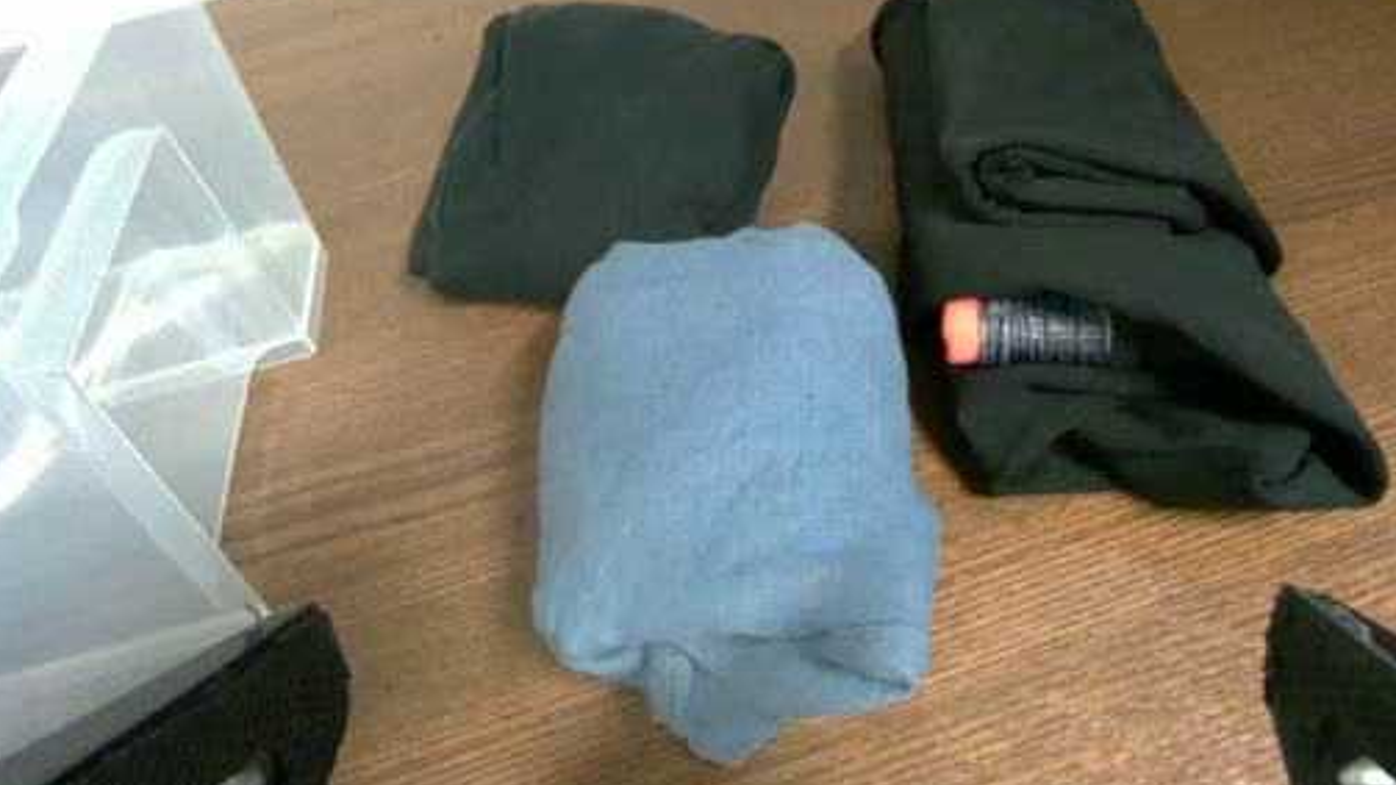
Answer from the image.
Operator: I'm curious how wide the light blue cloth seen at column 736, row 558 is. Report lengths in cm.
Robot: That'd be about 8.9 cm.
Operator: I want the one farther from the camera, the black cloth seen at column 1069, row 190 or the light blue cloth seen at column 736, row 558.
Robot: The black cloth is further.
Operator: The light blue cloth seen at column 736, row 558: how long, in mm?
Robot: I make the light blue cloth seen at column 736, row 558 about 126 mm.
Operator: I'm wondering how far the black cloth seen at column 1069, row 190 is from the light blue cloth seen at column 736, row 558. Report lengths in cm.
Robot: Close to 14.8 cm.
